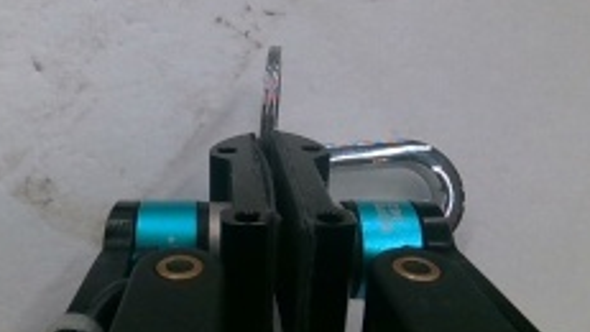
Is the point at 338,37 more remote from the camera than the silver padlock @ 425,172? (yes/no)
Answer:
Yes
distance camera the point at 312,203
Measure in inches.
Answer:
Around 3.3 in.
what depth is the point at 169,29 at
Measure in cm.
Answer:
About 13.5 cm from the camera.
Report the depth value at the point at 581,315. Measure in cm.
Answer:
12.6 cm.
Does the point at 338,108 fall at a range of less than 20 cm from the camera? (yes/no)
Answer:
Yes
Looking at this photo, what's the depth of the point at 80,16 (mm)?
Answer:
The point at 80,16 sits about 130 mm away.
